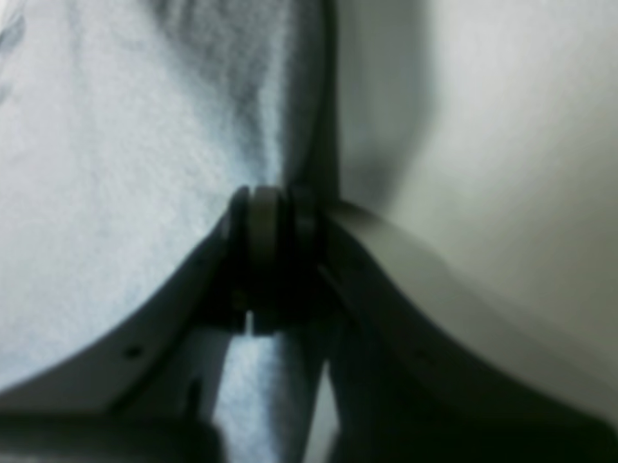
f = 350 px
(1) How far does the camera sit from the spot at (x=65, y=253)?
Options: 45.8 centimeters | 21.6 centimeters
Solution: 21.6 centimeters
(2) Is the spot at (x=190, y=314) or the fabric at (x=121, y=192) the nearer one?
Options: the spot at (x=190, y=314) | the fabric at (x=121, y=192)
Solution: the spot at (x=190, y=314)
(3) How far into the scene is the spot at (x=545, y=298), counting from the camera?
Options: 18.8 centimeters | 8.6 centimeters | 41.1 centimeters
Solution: 8.6 centimeters
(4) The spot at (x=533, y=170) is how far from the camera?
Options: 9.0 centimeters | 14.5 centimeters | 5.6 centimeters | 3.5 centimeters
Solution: 9.0 centimeters
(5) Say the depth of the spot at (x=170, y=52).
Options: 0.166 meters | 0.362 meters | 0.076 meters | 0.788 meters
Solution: 0.166 meters
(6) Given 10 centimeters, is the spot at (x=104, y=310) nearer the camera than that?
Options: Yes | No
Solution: No
